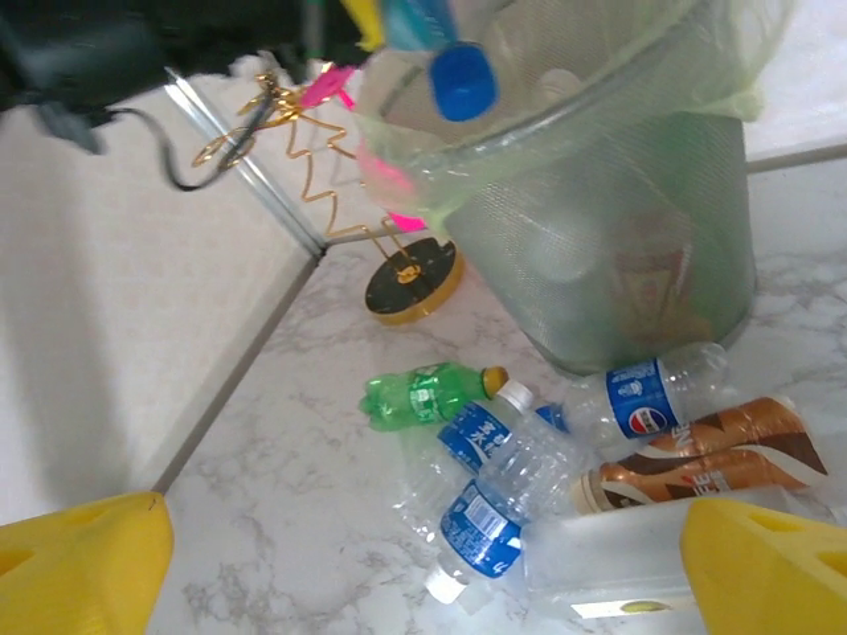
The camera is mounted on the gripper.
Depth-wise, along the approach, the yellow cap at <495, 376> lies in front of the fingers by 36.5 centimetres.
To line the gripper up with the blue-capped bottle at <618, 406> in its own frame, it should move 14.8 centimetres right and 15.5 centimetres down.
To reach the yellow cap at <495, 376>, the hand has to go right.
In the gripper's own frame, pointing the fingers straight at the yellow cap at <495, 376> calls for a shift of 6.5 centimetres right and 18.5 centimetres down.
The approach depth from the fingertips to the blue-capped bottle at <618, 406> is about 27.0 centimetres.
